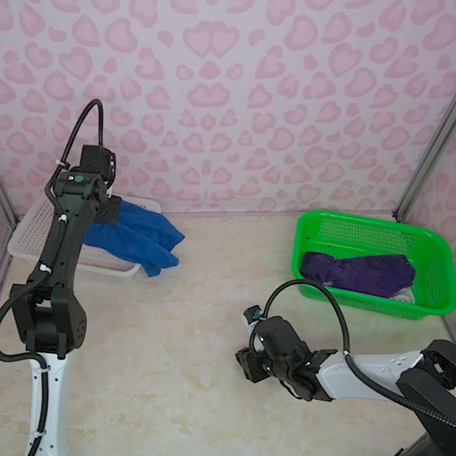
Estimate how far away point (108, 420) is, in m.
0.85
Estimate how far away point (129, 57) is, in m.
0.92
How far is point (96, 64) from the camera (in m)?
0.93
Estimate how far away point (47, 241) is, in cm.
66.1
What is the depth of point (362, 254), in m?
1.13
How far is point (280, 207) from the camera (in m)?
1.25
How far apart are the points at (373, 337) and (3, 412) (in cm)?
85.7
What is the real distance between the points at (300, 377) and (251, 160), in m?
0.64
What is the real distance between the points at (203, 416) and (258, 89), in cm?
75.6
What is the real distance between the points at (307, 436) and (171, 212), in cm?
70.6
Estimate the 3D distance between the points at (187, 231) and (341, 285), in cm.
45.5
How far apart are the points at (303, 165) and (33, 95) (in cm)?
72.3
